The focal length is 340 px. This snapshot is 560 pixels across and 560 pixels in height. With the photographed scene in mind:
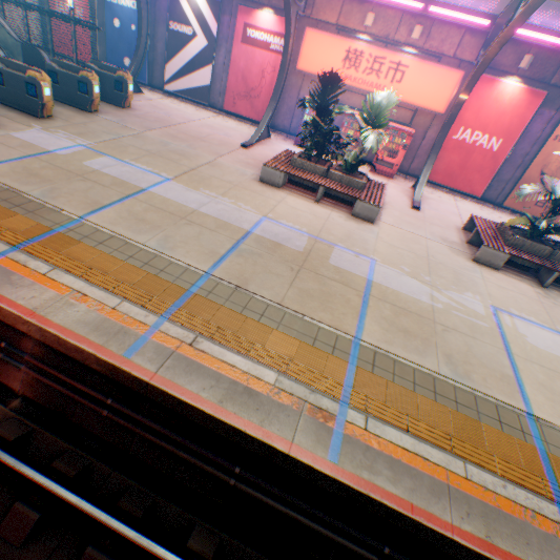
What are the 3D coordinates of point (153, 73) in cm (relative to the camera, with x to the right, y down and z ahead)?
(-670, -1093, 1731)

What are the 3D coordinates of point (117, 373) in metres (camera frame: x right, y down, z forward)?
(-2.25, 1.29, 4.52)

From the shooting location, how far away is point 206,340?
5159 millimetres

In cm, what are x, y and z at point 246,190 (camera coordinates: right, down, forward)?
(-105, -272, 1019)

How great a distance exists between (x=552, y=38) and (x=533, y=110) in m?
2.45

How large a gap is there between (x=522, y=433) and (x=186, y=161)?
10.8 metres

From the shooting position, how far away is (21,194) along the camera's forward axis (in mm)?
6942

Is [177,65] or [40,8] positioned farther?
[177,65]

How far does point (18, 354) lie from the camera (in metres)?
4.95

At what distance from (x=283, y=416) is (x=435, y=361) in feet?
10.6

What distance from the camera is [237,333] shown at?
5.46 meters

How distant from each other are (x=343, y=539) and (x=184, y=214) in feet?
22.5

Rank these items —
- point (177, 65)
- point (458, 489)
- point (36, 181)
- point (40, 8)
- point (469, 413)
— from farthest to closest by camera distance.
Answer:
point (177, 65) > point (40, 8) > point (36, 181) > point (469, 413) > point (458, 489)

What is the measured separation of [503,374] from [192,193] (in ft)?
26.6

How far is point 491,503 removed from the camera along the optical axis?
4374 mm

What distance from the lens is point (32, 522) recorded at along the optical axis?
148 inches

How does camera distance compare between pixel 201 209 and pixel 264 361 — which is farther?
pixel 201 209

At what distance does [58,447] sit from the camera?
4.55m

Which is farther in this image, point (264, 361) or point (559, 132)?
point (559, 132)

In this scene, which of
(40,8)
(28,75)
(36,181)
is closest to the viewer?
(36,181)

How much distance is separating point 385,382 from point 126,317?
13.8 ft

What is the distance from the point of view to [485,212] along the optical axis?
589 inches

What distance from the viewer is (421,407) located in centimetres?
529
